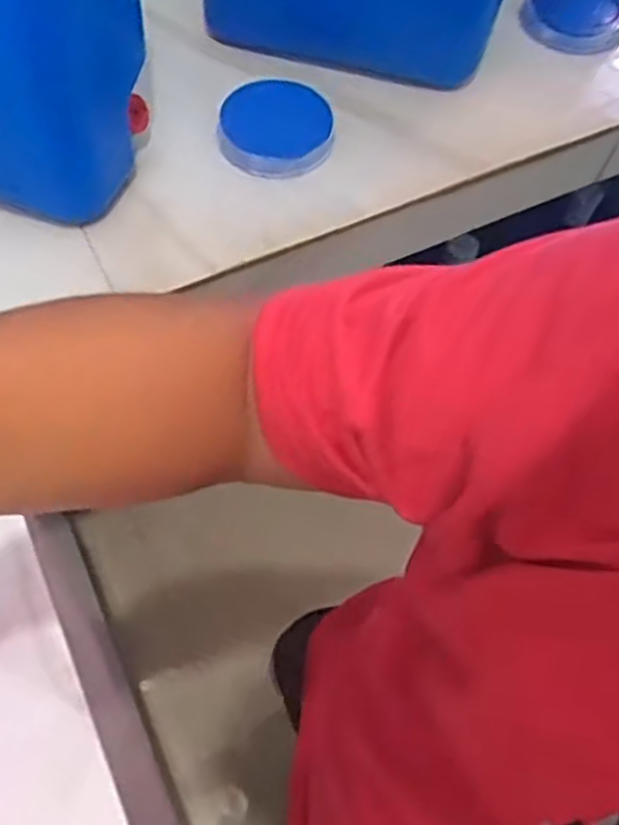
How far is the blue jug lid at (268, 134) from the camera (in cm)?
82.7
